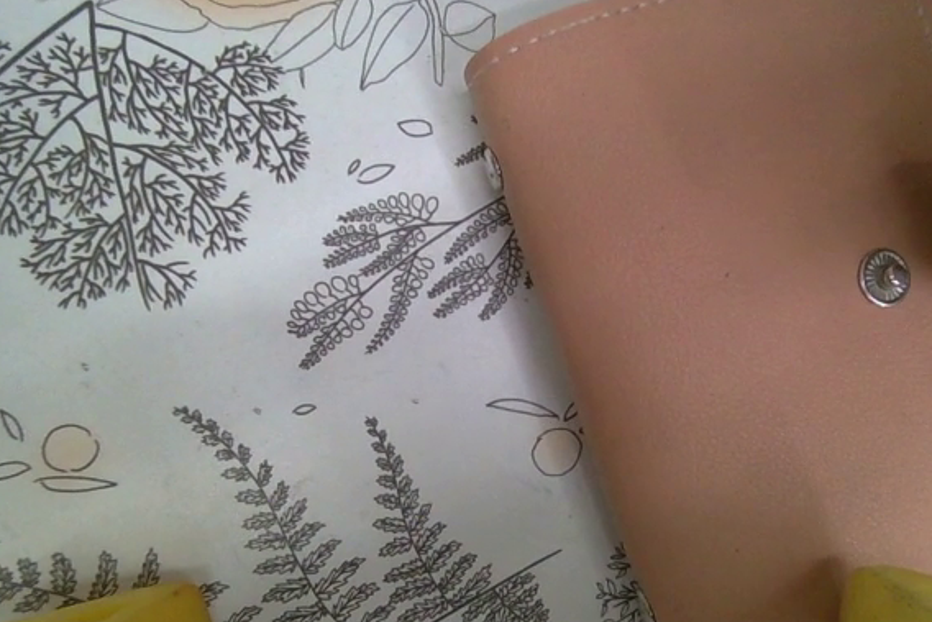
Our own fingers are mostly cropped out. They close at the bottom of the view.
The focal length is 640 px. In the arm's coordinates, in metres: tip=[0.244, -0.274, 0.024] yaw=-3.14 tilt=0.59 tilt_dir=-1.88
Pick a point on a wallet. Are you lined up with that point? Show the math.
Wallet: pixel (801, 371)
Spot straight below the gripper: (509, 591)
Gap right in the picture: about 0.040 m
Gap up in the picture: about 0.034 m
Picture right, in the arm's axes = (cos(yaw), sin(yaw)) = (cos(-3.14), sin(-3.14)) = (-1.000, -0.002)
Picture up, in the arm's axes = (-sin(yaw), cos(yaw)) = (0.002, -1.000)
Move = gap right * picture right + gap up * picture up = 0.040 * (-1.000, -0.002) + 0.034 * (0.002, -1.000) = (-0.040, -0.034) m
Target = tip + move = (0.244, -0.274) + (-0.040, -0.034) = (0.204, -0.308) m
Distance to move = sqrt((-0.040)^2 + (-0.034)^2) = 0.052 m
Lined up (within 0.02 m)? 0.052 >= 0.02, so no
